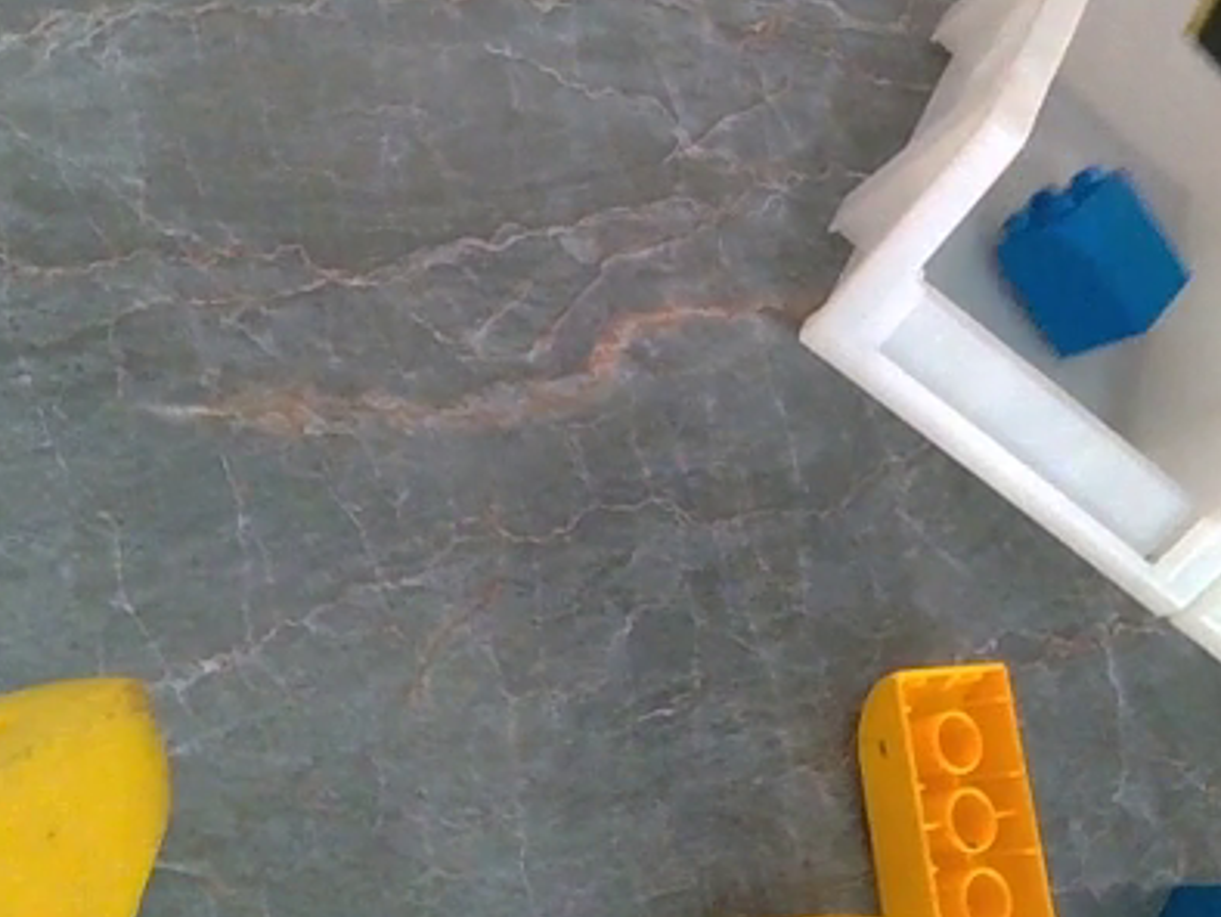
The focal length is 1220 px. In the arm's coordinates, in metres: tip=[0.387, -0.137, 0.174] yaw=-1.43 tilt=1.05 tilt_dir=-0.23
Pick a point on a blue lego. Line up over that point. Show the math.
Blue lego: pixel (1095, 258)
Going straight down, the gripper lands at: (287, 843)
Offset right in the picture: about 0.185 m
Offset up in the picture: about 0.150 m
Picture right, in the arm's axes = (cos(yaw), sin(yaw)) = (cos(-1.43), sin(-1.43)) = (0.140, -0.990)
Picture up, in the arm's axes = (-sin(yaw), cos(yaw)) = (0.990, 0.140)
Move = offset right * picture right + offset up * picture up = 0.185 * (0.140, -0.990) + 0.150 * (0.990, 0.140) = (0.174, -0.162) m
New position = tip + move = (0.387, -0.137) + (0.174, -0.162) = (0.561, -0.299) m
Length of the move = sqrt(0.174^2 + (-0.162)^2) = 0.238 m
Already lined up (within 0.02 m)? 0.238 >= 0.02, so no
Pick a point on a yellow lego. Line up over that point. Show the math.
Yellow lego: pixel (965, 825)
Going straight down, the gripper lands at: (287, 843)
Offset right in the picture: about 0.140 m
Offset up in the picture: about 0.005 m
Picture right, in the arm's axes = (cos(yaw), sin(yaw)) = (cos(-1.43), sin(-1.43)) = (0.140, -0.990)
Picture up, in the arm's axes = (-sin(yaw), cos(yaw)) = (0.990, 0.140)
Move = offset right * picture right + offset up * picture up = 0.140 * (0.140, -0.990) + 0.005 * (0.990, 0.140) = (0.025, -0.138) m
New position = tip + move = (0.387, -0.137) + (0.025, -0.138) = (0.412, -0.275) m
Length of the move = sqrt(0.025^2 + (-0.138)^2) = 0.140 m
Already lined up (within 0.02 m)? 0.140 >= 0.02, so no
